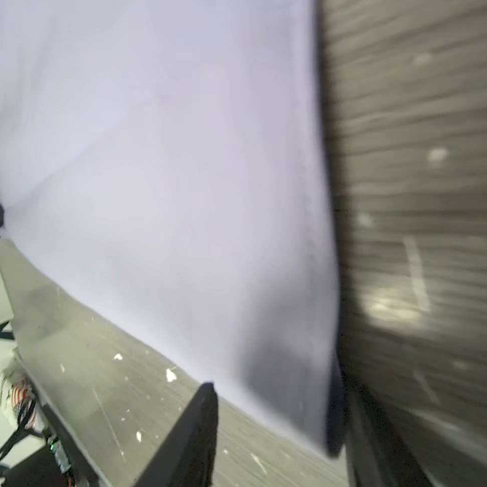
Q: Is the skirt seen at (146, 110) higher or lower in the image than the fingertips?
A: higher
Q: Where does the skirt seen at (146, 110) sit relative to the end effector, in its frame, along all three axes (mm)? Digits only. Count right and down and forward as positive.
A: -40, -68, 32
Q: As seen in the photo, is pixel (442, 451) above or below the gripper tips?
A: below
